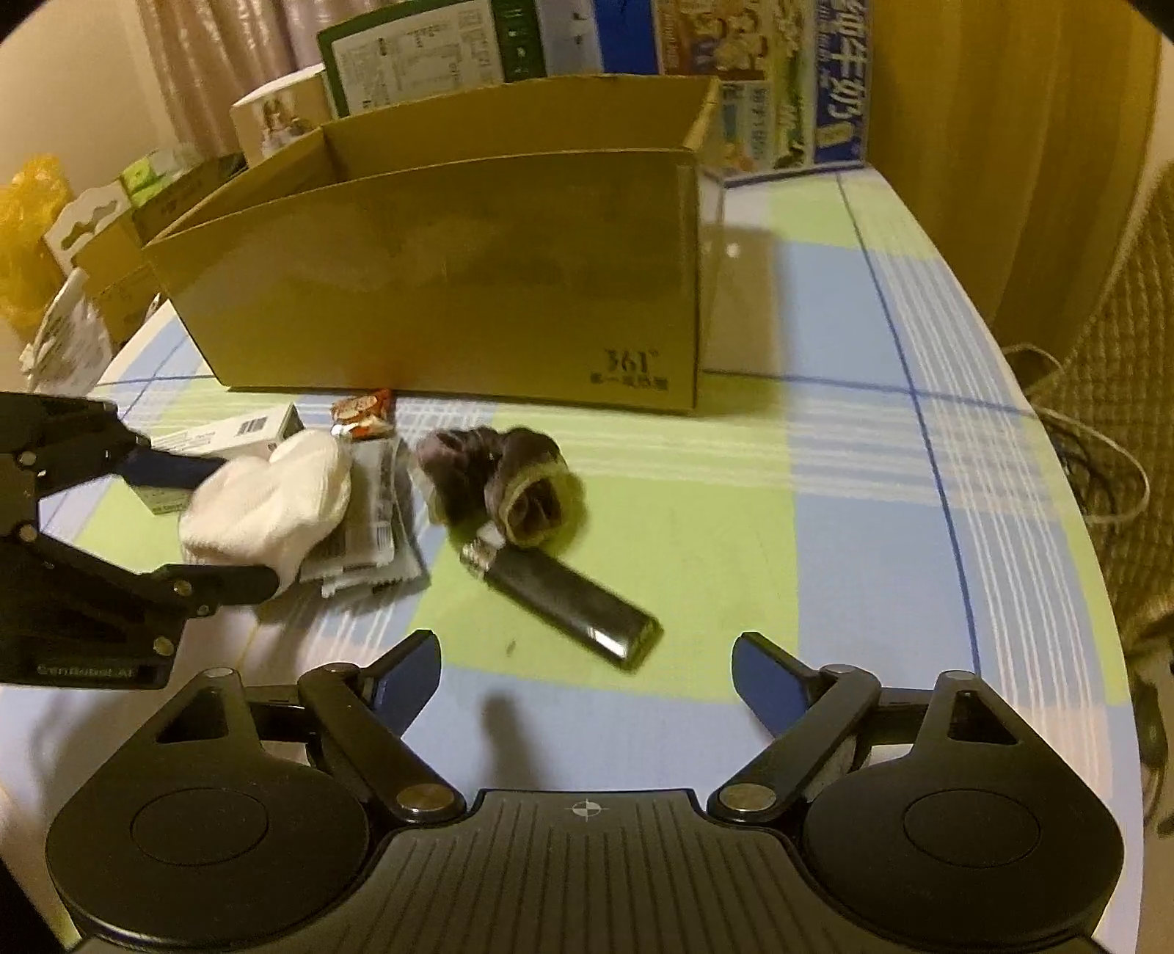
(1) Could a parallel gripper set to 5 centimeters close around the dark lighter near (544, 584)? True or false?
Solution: true
